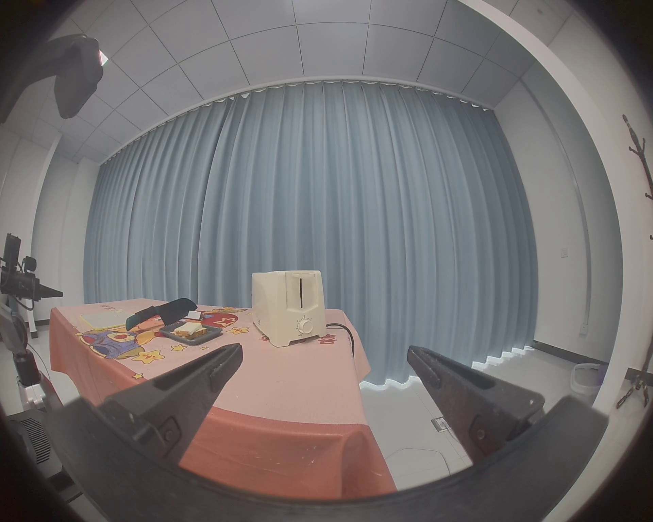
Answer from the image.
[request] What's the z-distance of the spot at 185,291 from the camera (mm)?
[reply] around 1272 mm
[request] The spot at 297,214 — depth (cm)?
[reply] around 125.9 cm
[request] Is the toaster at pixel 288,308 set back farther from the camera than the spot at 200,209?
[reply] no
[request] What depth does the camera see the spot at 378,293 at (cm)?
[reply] around 122.6 cm
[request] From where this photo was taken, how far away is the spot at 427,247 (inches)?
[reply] around 48.5 in
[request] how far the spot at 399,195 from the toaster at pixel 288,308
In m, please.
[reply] around 1.272 m
